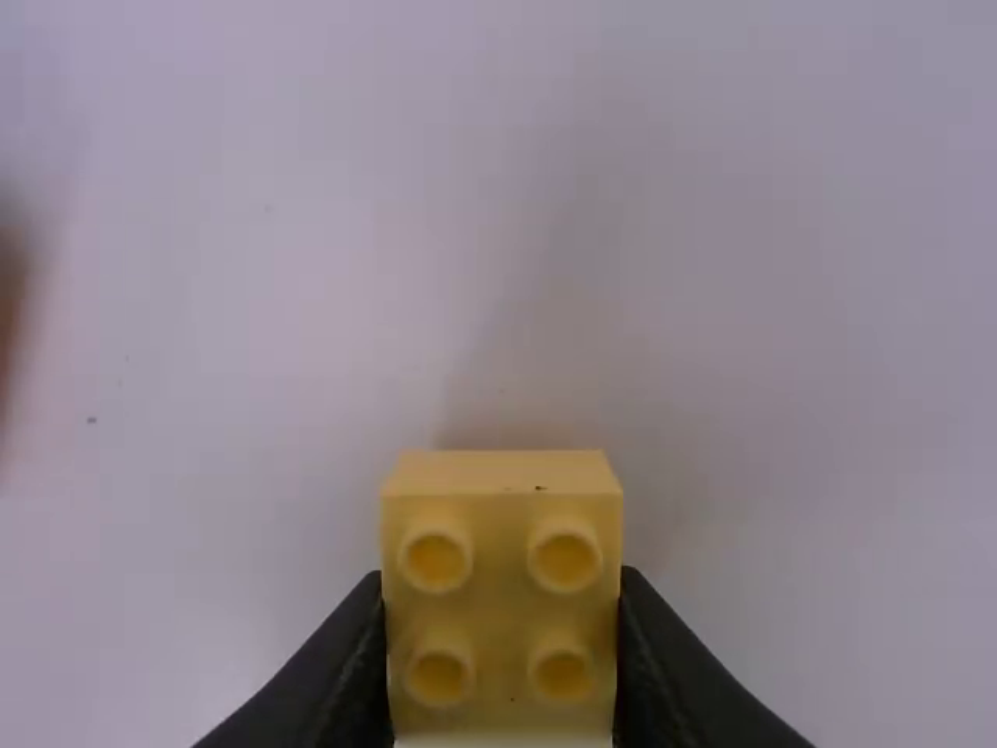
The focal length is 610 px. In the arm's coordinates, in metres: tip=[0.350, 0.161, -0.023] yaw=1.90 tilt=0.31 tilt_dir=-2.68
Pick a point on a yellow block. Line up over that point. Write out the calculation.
Yellow block: at (502, 625)
Going straight down, the gripper lands at: (504, 605)
Gap right in the picture: about 0.000 m
Gap up in the picture: about 0.004 m
Picture right, in the arm's axes = (cos(yaw), sin(yaw)) = (cos(1.90), sin(1.90)) = (-0.323, 0.946)
Picture up, in the arm's axes = (-sin(yaw), cos(yaw)) = (-0.946, -0.323)
Move = gap right * picture right + gap up * picture up = 0.000 * (-0.323, 0.946) + 0.004 * (-0.946, -0.323) = (-0.004, -0.001) m
Target = tip + move = (0.350, 0.161) + (-0.004, -0.001) = (0.346, 0.160) m
Distance to move = sqrt((-0.004)^2 + (-0.001)^2) = 0.004 m
Lined up to begin with (within 0.02 m)? 0.004 < 0.02, so yes
